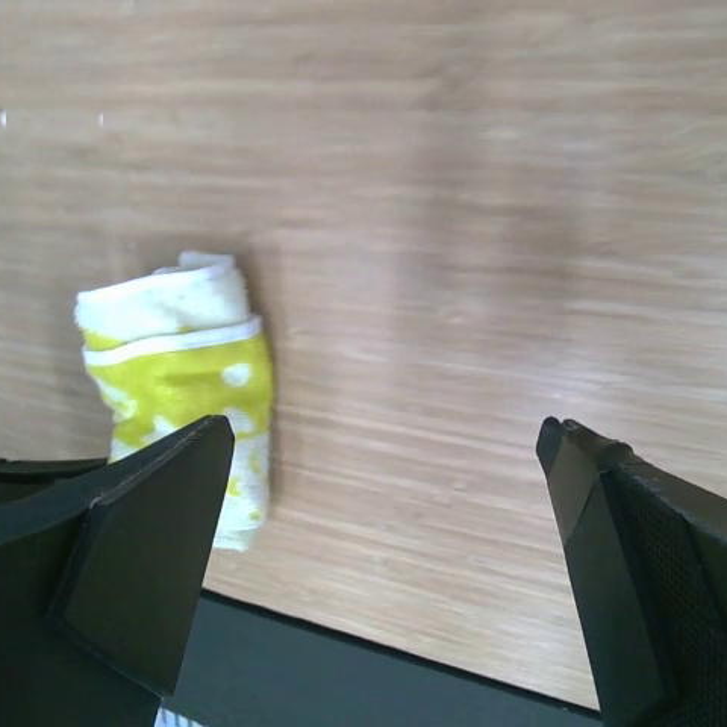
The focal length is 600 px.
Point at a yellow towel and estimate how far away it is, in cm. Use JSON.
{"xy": [176, 355], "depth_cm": 25.7}
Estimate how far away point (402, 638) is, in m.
0.32
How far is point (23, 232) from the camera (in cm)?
32.7
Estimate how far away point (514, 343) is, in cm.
24.9
